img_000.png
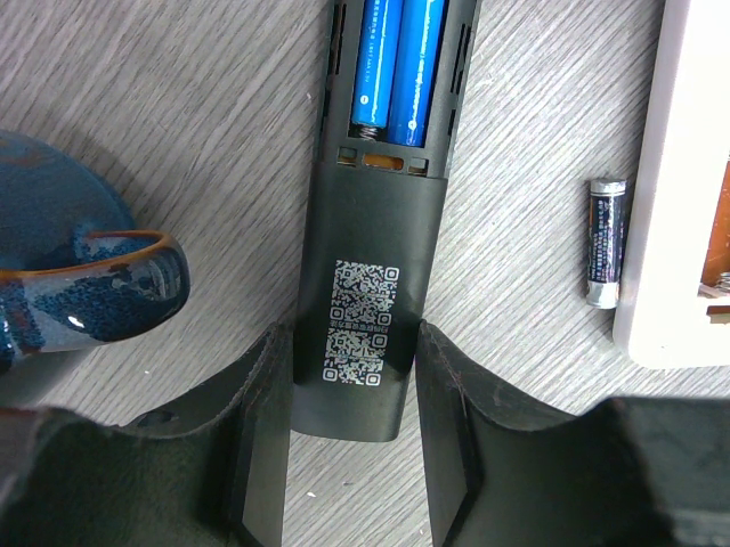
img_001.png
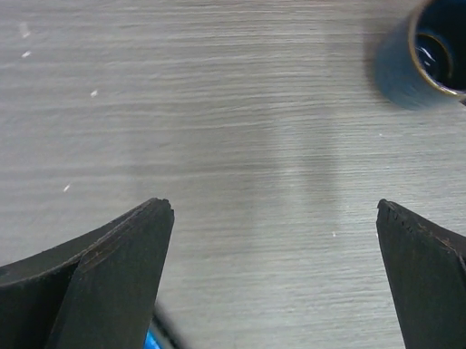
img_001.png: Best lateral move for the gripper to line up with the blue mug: right.
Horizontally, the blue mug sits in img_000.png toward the left.
